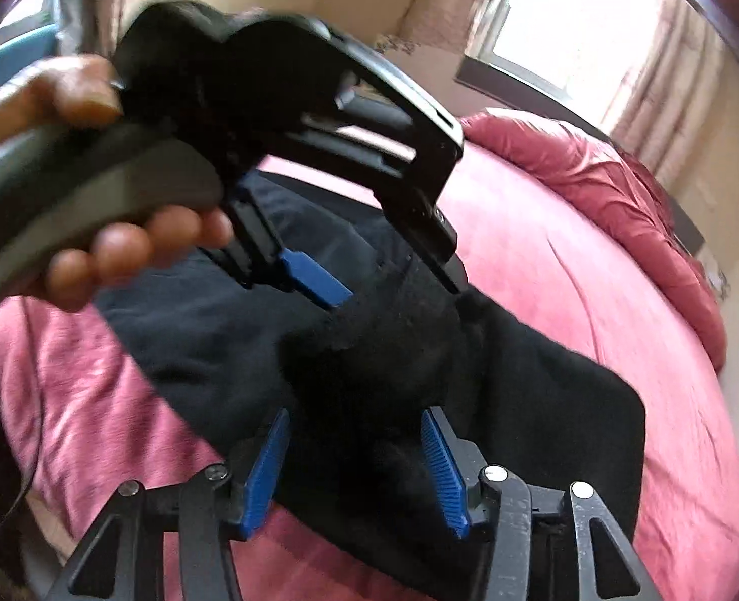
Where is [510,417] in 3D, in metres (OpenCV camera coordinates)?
(0.083, 0.066, 0.159)

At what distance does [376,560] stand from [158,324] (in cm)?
18.0

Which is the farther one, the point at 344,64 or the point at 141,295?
the point at 141,295

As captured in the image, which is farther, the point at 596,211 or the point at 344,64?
the point at 596,211

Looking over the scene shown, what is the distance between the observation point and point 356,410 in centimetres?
14.9

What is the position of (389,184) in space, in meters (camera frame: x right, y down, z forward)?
(0.007, -0.042, 0.107)

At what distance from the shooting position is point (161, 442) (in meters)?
0.126

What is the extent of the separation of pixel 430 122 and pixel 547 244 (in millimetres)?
460

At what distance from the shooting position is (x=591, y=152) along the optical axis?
863 mm

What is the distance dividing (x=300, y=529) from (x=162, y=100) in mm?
184

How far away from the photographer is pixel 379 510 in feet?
0.399

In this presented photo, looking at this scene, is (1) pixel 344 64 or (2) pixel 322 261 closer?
(1) pixel 344 64

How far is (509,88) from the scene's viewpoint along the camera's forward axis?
1.279m

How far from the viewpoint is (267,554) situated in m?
0.105

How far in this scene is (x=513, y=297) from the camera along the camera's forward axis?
0.965 feet

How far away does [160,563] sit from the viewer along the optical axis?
4.1cm

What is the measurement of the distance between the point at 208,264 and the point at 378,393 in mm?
151

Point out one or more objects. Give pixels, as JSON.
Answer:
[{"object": "quilt", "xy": [608, 180]}]
